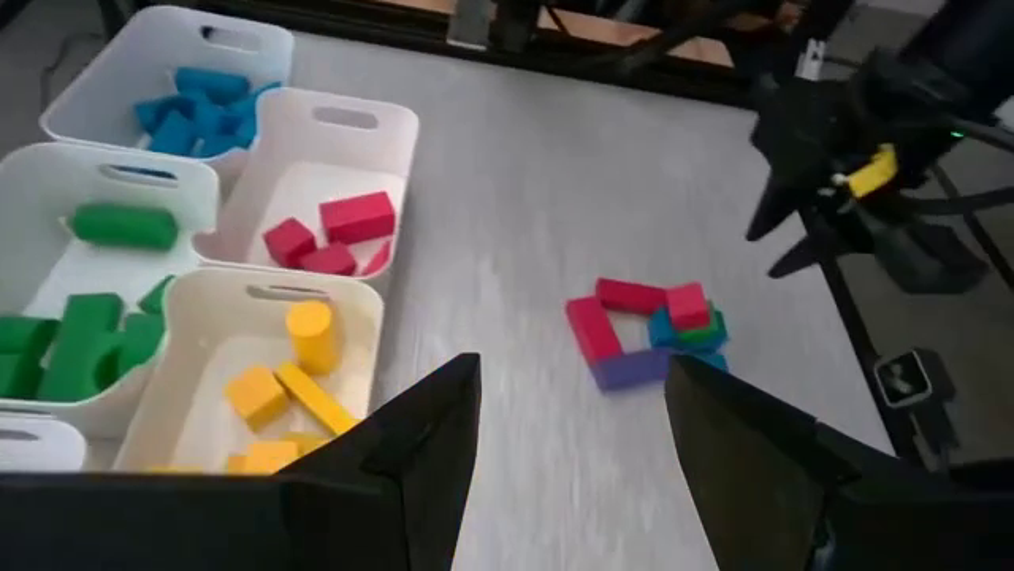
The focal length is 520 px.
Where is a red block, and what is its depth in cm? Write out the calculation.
Position in the image: (357, 216)
Opposite edges: (354, 197), (362, 240)
Size in the image = √((362 − 354)² + (240 − 197)²) = 44 px
True size ≈ 3.9 cm
Depth = focal length × true size / size in the image = 520 × 3.9 / 44 = 46.1 cm
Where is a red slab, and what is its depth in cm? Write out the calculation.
Position in the image: (587, 311)
Opposite edges: (581, 299), (604, 358)
Size in the image = √((604 − 581)² + (358 − 299)²) = 63 px
True size ≈ 5.7 cm
Depth = focal length × true size / size in the image = 520 × 5.7 / 63 = 47.0 cm
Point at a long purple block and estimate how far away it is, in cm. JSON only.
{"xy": [631, 370], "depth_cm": 43.0}
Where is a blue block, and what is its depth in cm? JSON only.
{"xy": [224, 86], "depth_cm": 51.7}
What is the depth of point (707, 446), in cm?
8.4
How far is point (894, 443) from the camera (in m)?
0.449
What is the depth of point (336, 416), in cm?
35.1
